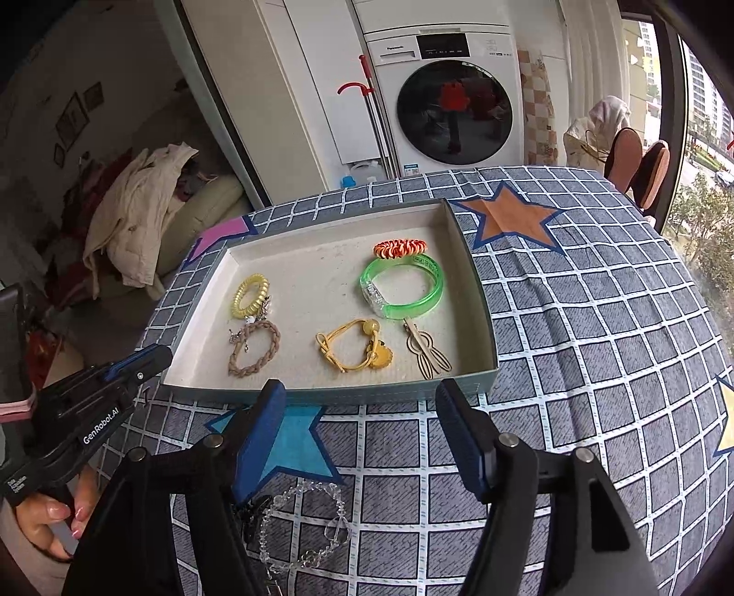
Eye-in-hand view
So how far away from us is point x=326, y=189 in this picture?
In this image, the depth of point x=326, y=189 is roughly 1.033 metres.

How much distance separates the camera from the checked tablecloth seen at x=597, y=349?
The checked tablecloth seen at x=597, y=349 appears at a camera distance of 0.166 metres.

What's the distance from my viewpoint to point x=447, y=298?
The camera sees point x=447, y=298 at a depth of 0.239 metres.

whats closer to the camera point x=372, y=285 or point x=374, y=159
Of point x=372, y=285 and point x=374, y=159, nearest the camera position is point x=372, y=285.

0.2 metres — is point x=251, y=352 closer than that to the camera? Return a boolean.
false

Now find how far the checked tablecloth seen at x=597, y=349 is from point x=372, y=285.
Going straight from point x=372, y=285 to the checked tablecloth seen at x=597, y=349 covers 0.204 metres.

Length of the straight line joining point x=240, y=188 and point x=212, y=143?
Point x=212, y=143 lies at a distance from point x=240, y=188 of about 0.262 metres.

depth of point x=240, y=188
Point x=240, y=188 sits 1.041 metres from the camera.

